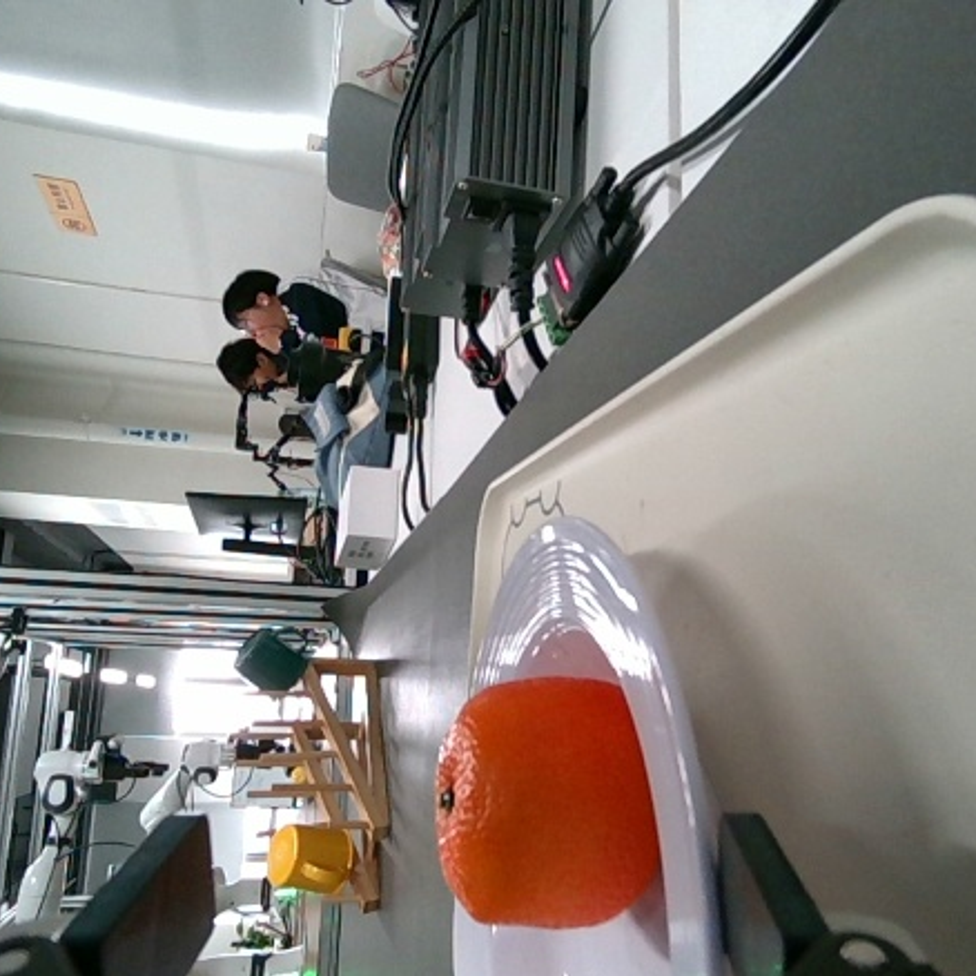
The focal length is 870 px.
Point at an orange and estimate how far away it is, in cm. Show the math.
Position in the image: (549, 841)
Edges: (525, 680), (560, 924)
Apparent span = √((560 − 525)² + (924 − 680)²) = 246 px
Physical span ≈ 6.5 cm
Distance = focal length × physical span / apparent span = 870 × 6.5 / 246 = 23.0 cm
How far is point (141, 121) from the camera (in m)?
3.071
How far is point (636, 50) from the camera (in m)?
0.353
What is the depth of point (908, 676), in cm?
15.1
